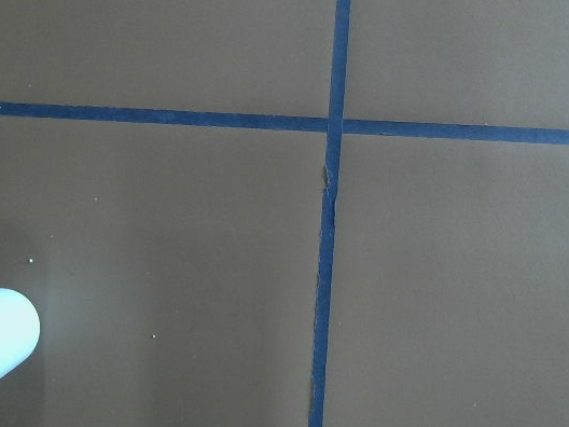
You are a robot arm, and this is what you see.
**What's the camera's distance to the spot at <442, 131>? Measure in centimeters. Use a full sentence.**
The distance between the lens and the spot at <442, 131> is 34.2 cm.

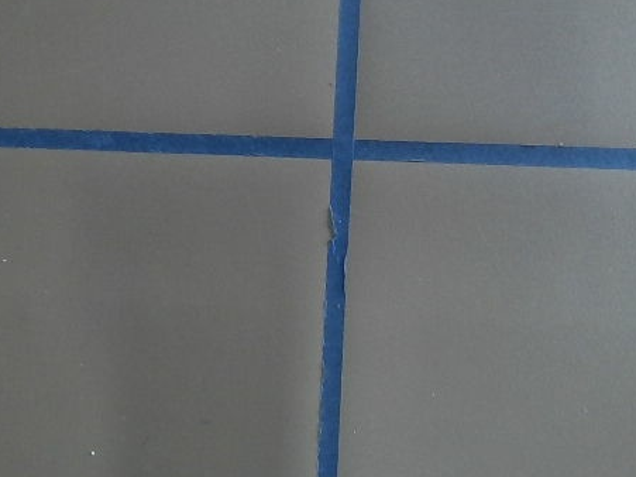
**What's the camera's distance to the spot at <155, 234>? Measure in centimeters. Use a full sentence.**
The distance between the lens and the spot at <155, 234> is 32.7 cm.

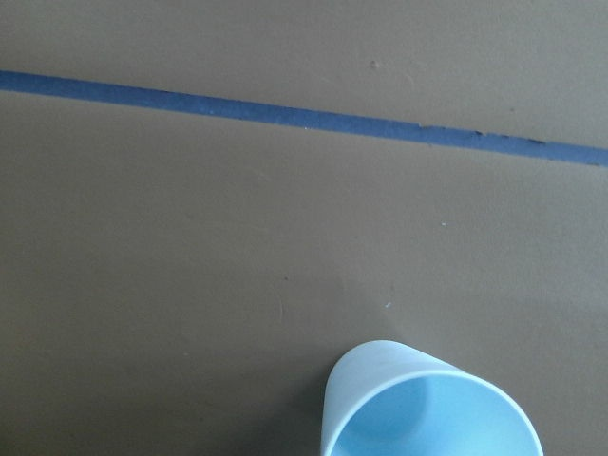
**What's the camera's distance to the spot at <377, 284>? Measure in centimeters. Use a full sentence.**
The distance between the lens and the spot at <377, 284> is 23.1 cm.

